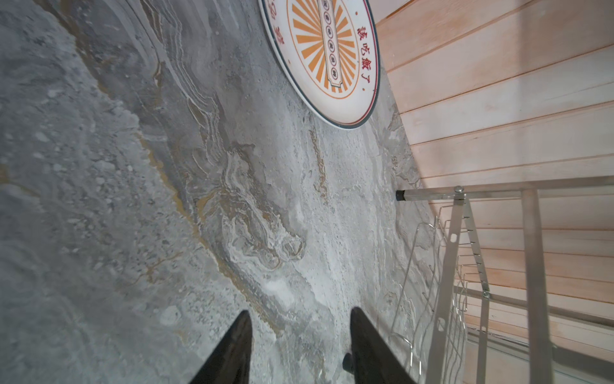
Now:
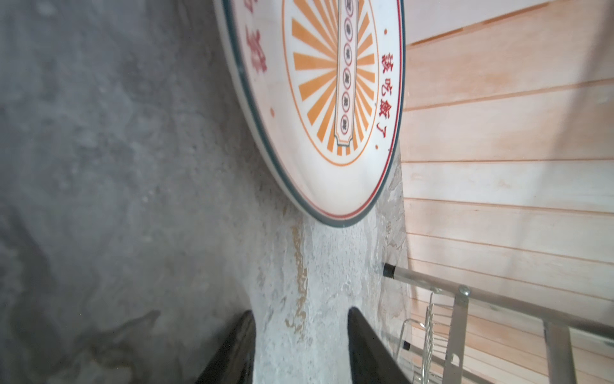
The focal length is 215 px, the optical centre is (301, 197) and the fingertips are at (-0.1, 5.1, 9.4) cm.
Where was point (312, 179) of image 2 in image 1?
[317, 100]
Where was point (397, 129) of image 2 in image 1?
[378, 76]
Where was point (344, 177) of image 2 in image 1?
[341, 105]
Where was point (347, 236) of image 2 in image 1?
[352, 152]
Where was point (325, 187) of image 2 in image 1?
[326, 106]
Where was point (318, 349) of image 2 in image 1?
[340, 220]
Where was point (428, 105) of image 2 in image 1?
[410, 60]
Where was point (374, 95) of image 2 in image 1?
[356, 55]
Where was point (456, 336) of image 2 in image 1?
[455, 222]
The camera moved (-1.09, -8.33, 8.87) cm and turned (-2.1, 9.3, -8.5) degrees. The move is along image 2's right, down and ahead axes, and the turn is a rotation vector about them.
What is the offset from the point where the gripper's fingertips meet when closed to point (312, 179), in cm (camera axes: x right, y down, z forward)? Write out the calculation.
Same point in image 1: (317, 100)
Lens distortion: small, but non-square pixels can throw off triangulation
Depth by eye ≈ 11.4 cm
Right of the camera = (x − centre x) × depth ÷ focal length = (312 − 301) × 11.4 ÷ 215 = 0.6 cm
Down from the camera = (y − centre y) × depth ÷ focal length = (179 − 197) × 11.4 ÷ 215 = -1.0 cm
Offset = (right, down, depth) − fingertips = (0.6, -1.0, 11.4) − (-0.1, 5.1, 9.4) = (0.7, -6.1, 2.0) cm
Between the fingers? no
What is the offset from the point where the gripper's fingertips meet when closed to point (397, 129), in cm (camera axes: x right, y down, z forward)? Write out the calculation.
Same point in image 1: (378, 76)
Lens distortion: small, but non-square pixels can throw off triangulation
Depth by eye ≈ 18.8 cm
Right of the camera ≈ 8.5 cm
Down from the camera ≈ -5.6 cm
Offset = (right, down, depth) − fingertips = (8.5, -5.6, 18.8) − (-0.1, 5.1, 9.4) = (8.6, -10.7, 9.4) cm
Between the fingers? no
